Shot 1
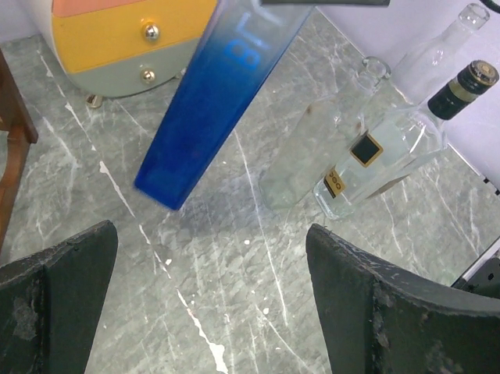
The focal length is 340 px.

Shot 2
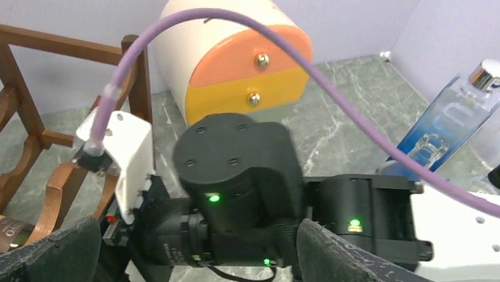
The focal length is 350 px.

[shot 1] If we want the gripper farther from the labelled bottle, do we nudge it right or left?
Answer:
Left.
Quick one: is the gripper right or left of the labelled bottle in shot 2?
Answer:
Left.
